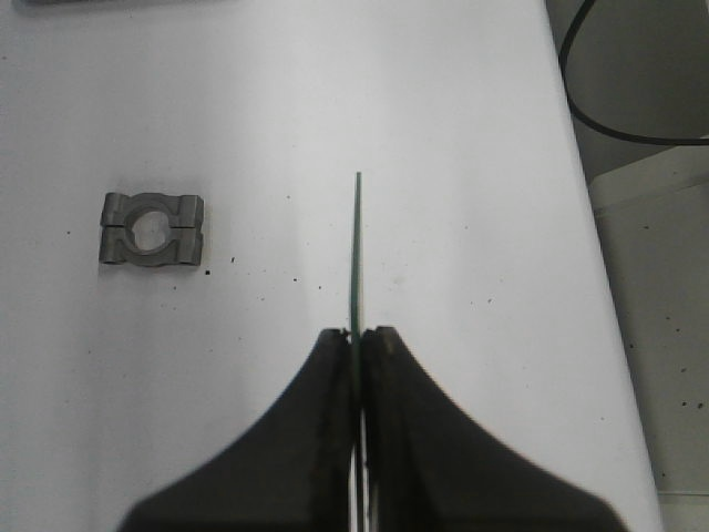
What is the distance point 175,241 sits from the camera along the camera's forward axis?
11.44 inches

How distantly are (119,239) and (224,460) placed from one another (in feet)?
0.826

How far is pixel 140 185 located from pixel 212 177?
41 millimetres

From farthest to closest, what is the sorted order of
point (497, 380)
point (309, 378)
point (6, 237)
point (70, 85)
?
point (70, 85) > point (6, 237) > point (497, 380) > point (309, 378)

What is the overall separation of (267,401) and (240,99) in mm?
174

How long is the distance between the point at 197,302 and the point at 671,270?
0.489 meters

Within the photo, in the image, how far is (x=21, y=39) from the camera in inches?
13.36

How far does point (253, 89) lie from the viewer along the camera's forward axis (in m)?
0.326

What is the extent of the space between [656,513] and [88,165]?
348 mm

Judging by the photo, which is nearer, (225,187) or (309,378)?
(309,378)

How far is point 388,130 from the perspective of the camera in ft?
1.038

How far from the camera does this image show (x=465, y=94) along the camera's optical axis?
1.052ft

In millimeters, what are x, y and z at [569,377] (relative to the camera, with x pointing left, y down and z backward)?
(-109, 69, -277)

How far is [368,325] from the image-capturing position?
286mm

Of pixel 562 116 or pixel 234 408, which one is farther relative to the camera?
pixel 562 116

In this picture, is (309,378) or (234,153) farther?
(234,153)

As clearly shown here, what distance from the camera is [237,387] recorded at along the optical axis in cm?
28.0

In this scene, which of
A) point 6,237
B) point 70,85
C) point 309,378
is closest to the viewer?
point 309,378

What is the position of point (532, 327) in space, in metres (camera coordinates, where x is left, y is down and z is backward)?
(-0.092, 0.045, -0.284)

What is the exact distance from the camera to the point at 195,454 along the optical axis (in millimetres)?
273

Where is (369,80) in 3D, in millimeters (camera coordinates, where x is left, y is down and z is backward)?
(-8, -96, -325)

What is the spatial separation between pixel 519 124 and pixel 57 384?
287mm

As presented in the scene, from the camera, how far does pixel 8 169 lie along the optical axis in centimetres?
31.6
